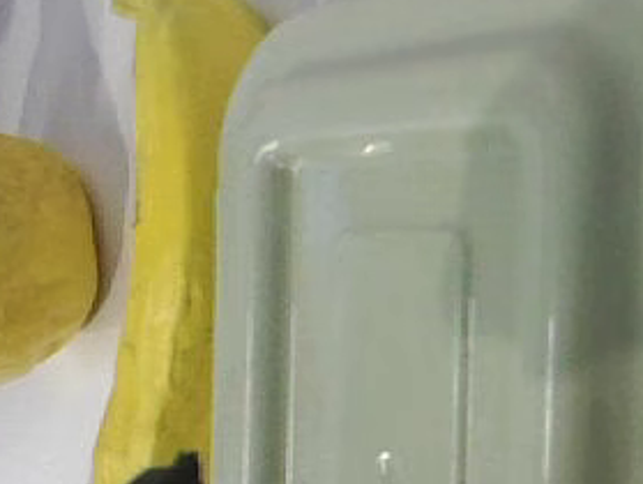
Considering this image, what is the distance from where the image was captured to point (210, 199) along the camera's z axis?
0.822 ft

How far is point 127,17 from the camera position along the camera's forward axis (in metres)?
0.32

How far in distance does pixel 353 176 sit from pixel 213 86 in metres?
0.10

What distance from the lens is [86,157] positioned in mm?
363

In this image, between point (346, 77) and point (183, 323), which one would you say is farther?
point (183, 323)

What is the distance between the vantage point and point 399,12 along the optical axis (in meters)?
0.17

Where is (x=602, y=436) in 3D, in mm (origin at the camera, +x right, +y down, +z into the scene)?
(34, 23, 132)

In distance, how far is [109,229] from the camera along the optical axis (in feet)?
1.15

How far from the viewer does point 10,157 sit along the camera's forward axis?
33.7 centimetres

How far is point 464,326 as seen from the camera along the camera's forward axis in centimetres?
15.1

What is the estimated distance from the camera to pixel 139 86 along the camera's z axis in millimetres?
270

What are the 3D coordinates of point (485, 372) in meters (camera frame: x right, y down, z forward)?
(0.021, 0.017, 0.147)

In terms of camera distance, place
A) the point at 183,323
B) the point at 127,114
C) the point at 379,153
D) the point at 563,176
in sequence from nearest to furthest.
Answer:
1. the point at 563,176
2. the point at 379,153
3. the point at 183,323
4. the point at 127,114

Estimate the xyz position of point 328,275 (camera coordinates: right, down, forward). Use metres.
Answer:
(0.001, 0.005, 0.174)

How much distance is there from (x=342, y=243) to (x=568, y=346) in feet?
0.15

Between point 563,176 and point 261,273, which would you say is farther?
point 261,273

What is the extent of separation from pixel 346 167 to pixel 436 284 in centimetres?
2.6

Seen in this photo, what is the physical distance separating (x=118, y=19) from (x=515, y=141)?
0.23 metres

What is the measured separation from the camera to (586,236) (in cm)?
13.4

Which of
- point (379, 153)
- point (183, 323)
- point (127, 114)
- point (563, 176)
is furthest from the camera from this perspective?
point (127, 114)

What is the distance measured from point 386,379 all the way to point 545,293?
34 millimetres

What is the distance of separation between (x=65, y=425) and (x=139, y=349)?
0.395 ft

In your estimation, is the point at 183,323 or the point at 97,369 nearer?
the point at 183,323
